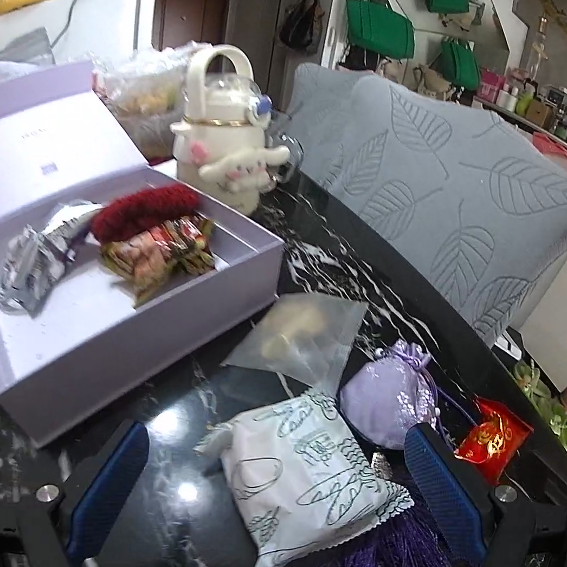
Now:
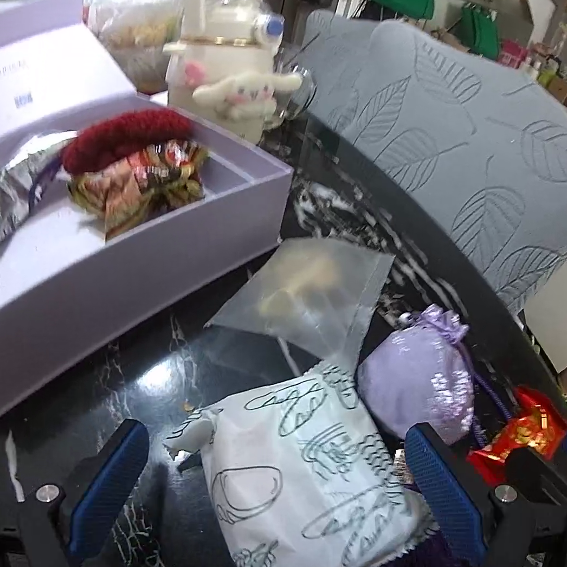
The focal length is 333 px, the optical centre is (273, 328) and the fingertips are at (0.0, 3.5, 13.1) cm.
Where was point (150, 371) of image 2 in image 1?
[178, 401]
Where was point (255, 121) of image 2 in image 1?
[252, 192]
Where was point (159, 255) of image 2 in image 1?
[182, 314]
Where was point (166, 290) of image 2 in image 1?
[187, 340]
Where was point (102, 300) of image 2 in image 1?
[141, 348]
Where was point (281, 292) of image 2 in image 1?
[278, 337]
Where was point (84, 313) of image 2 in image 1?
[127, 357]
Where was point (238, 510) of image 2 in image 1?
[251, 487]
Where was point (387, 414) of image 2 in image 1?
[363, 425]
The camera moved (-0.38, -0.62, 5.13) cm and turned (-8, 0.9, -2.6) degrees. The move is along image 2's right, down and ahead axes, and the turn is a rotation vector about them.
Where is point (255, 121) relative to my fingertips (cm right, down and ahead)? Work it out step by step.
Match in image 1: (252, 192)
Lens distortion: too large to triangulate
Depth ≈ 25.2 cm
Right of the camera ≈ -1.6 cm
Down from the camera ≈ -18.2 cm
From the fingertips = (right, down, depth) - fingertips = (-1.6, -18.2, 25.2) - (0.0, 3.5, 13.1) = (-1.6, -21.7, 12.1) cm
Between the fingers? no
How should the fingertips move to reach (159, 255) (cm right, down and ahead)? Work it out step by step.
Match in image 1: (182, 314)
Lens distortion: too large to triangulate
Depth ≈ 15.0 cm
Right of the camera ≈ -5.4 cm
Down from the camera ≈ -3.5 cm
From the fingertips = (right, down, depth) - fingertips = (-5.4, -3.5, 15.0) - (0.0, 3.5, 13.1) = (-5.4, -7.0, 1.9) cm
Between the fingers? no
